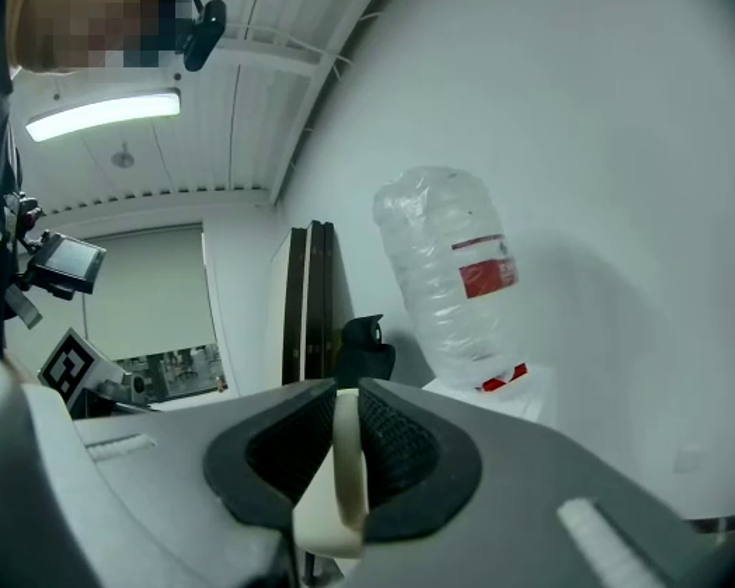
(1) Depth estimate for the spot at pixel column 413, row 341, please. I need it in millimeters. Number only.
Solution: 1033
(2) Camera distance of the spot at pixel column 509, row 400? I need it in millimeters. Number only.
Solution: 333
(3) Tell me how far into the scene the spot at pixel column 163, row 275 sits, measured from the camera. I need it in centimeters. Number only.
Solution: 179
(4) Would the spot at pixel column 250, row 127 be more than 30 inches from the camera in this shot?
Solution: Yes
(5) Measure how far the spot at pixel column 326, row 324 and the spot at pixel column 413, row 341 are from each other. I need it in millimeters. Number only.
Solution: 571
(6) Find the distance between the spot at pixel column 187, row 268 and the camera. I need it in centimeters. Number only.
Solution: 195
